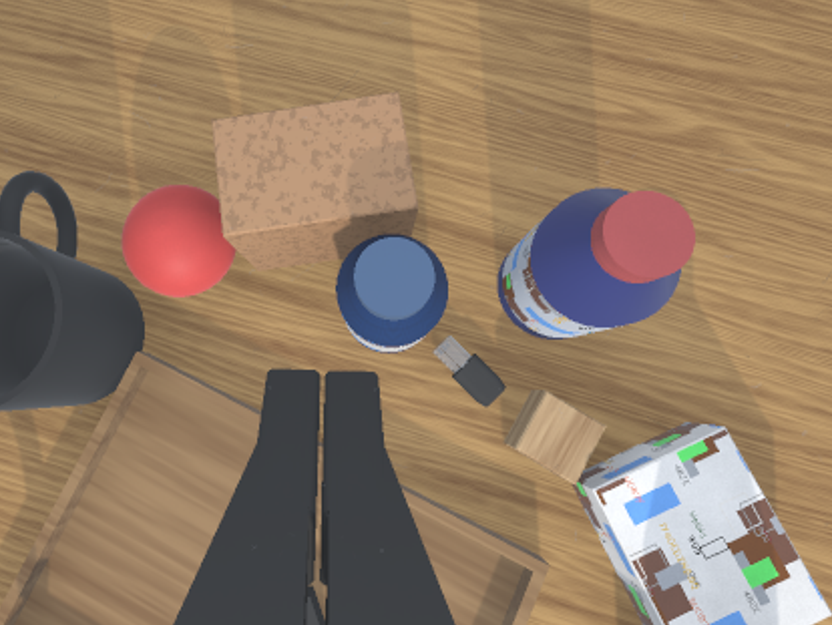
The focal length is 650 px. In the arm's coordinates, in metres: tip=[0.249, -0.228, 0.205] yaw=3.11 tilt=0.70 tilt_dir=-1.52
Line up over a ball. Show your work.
Ball: at (177, 242)
Going straight down, the gripper lands at: (354, 390)
Error right in the picture ≈ -0.081 m
Error up in the picture ≈ 0.065 m
Picture right, in the arm's axes = (cos(yaw), sin(yaw)) = (cos(3.11), sin(3.11)) = (-1.000, 0.032)
Picture up, in the arm's axes = (-sin(yaw), cos(yaw)) = (-0.032, -1.000)
Move = error right * picture right + error up * picture up = -0.081 * (-1.000, 0.032) + 0.065 * (-0.032, -1.000) = (0.079, -0.068) m
Target = tip + move = (0.249, -0.228) + (0.079, -0.068) = (0.328, -0.296) m
Distance to move = sqrt(0.079^2 + (-0.068)^2) = 0.104 m
Lined up to begin with (within 0.02 m)? 0.104 >= 0.02, so no
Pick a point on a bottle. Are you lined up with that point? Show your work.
Bottle: at (390, 292)
Going straight down, the gripper lands at: (354, 390)
Error right in the picture ≈ 0.015 m
Error up in the picture ≈ 0.036 m
Picture right, in the arm's axes = (cos(yaw), sin(yaw)) = (cos(3.11), sin(3.11)) = (-1.000, 0.032)
Picture up, in the arm's axes = (-sin(yaw), cos(yaw)) = (-0.032, -1.000)
Move = error right * picture right + error up * picture up = 0.015 * (-1.000, 0.032) + 0.036 * (-0.032, -1.000) = (-0.016, -0.036) m
Target = tip + move = (0.249, -0.228) + (-0.016, -0.036) = (0.233, -0.264) m
Distance to move = sqrt((-0.016)^2 + (-0.036)^2) = 0.039 m
Lined up (within 0.02 m)? 0.039 >= 0.02, so no
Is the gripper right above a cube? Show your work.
Cube: at (555, 435)
Going straight down, the gripper lands at: (354, 390)
Error right in the picture ≈ 0.092 m
Error up in the picture ≈ -0.017 m
Picture right, in the arm's axes = (cos(yaw), sin(yaw)) = (cos(3.11), sin(3.11)) = (-1.000, 0.032)
Picture up, in the arm's axes = (-sin(yaw), cos(yaw)) = (-0.032, -1.000)
Move = error right * picture right + error up * picture up = 0.092 * (-1.000, 0.032) + (-0.017) * (-0.032, -1.000) = (-0.091, 0.020) m
Target = tip + move = (0.249, -0.228) + (-0.091, 0.020) = (0.158, -0.208) m
Distance to move = sqrt((-0.091)^2 + 0.020^2) = 0.093 m
Lined up (within 0.02 m)? 0.093 >= 0.02, so no
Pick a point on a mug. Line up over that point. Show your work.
Mug: at (3, 316)
Going straight down, the gripper lands at: (354, 390)
Error right in the picture ≈ -0.182 m
Error up in the picture ≈ 0.033 m
Picture right, in the arm's axes = (cos(yaw), sin(yaw)) = (cos(3.11), sin(3.11)) = (-1.000, 0.032)
Picture up, in the arm's axes = (-sin(yaw), cos(yaw)) = (-0.032, -1.000)
Move = error right * picture right + error up * picture up = -0.182 * (-1.000, 0.032) + 0.033 * (-0.032, -1.000) = (0.181, -0.039) m
Target = tip + move = (0.249, -0.228) + (0.181, -0.039) = (0.430, -0.267) m
Distance to move = sqrt(0.181^2 + (-0.039)^2) = 0.185 m
Lined up to begin with (within 0.02 m)? 0.185 >= 0.02, so no
